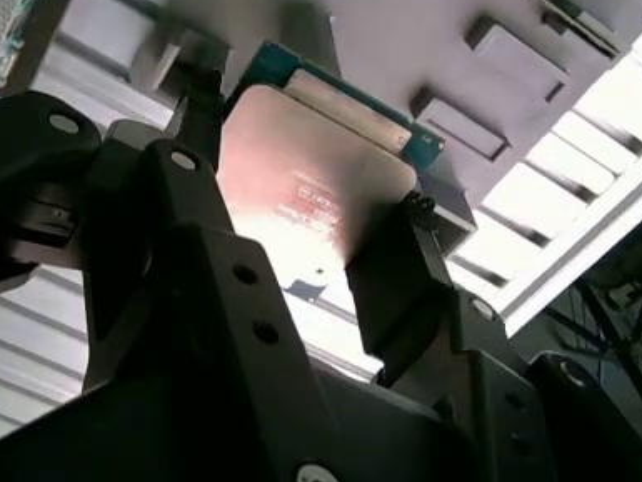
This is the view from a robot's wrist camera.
[request] Guess how far point (629, 271) is from the lens. Answer in a sentence.
[reply] The depth of point (629, 271) is 1452 millimetres.
[request] What's the depth of point (104, 14) in this frame? Answer in a sentence.
[reply] The camera sees point (104, 14) at a depth of 338 millimetres.
[request] How much farther from the camera is point (641, 357) than point (399, 185)? Answer in a sentence.
[reply] In this image, point (641, 357) is behind point (399, 185) by roughly 1054 millimetres.
[request] How much further from the lens than point (409, 262) is point (74, 364)? Answer in a sentence.
[reply] Depth-wise, point (74, 364) exceeds point (409, 262) by 353 millimetres.
[request] What is the distance between the camera and point (122, 150)? Answer in a sentence.
[reply] Measured from the camera, point (122, 150) is 110 millimetres away.
